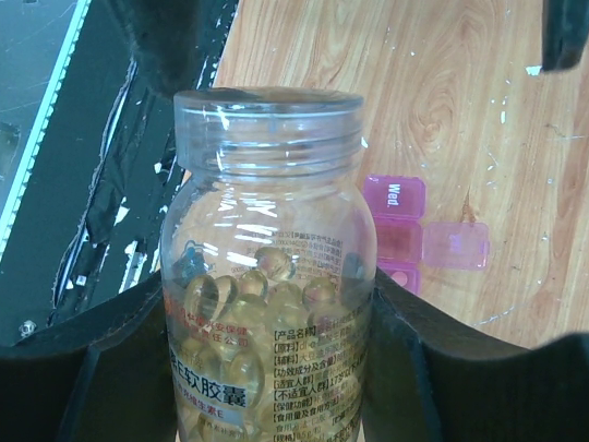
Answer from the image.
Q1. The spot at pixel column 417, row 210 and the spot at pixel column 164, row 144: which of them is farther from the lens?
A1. The spot at pixel column 164, row 144

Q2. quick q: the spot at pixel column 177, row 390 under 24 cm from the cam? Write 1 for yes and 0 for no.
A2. 1

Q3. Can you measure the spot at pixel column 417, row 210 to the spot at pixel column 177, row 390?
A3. 20.7 cm

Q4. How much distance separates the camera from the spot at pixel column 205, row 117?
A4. 7.7 cm

